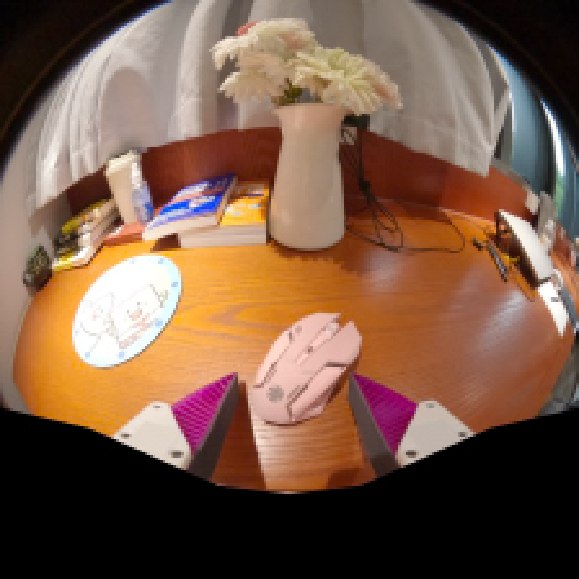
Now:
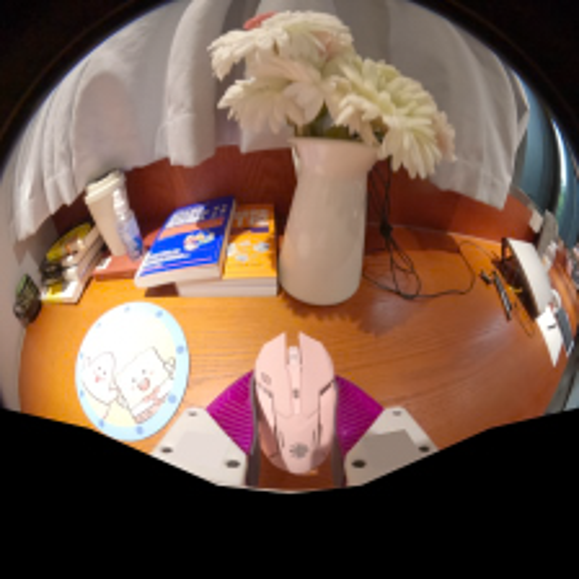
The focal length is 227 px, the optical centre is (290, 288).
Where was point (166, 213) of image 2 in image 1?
[176, 189]
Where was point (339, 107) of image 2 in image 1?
[294, 75]
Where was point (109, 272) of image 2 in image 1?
[120, 236]
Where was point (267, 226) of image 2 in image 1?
[262, 193]
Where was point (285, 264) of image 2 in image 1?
[273, 216]
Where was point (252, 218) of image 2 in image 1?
[249, 188]
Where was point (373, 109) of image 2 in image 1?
[313, 71]
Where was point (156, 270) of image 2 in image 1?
[162, 223]
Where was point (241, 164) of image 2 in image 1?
[241, 145]
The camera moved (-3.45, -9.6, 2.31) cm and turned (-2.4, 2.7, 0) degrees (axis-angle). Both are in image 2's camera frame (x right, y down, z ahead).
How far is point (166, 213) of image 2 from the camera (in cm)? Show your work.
In image 1: (176, 189)
Lens distortion: too large to triangulate
Depth by eye ≈ 42.6 cm
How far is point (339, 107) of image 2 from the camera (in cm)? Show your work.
In image 1: (294, 75)
Lens distortion: too large to triangulate
Depth by eye ≈ 11.0 cm
